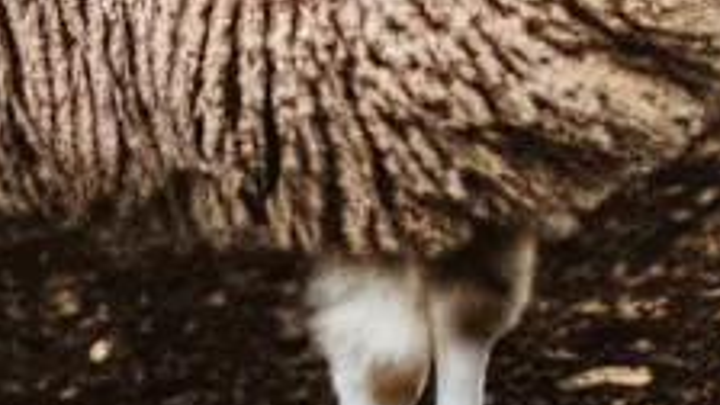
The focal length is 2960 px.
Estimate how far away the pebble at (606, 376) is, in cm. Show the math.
Edge pixels: (560, 382), (652, 379)
Actual span ≈ 12.5 cm
Apparent span = √((652 − 560)² + (382 − 379)²) = 92 px
Distance = focal length × actual span / apparent span = 2960 × 12.5 / 92 = 402.2 cm
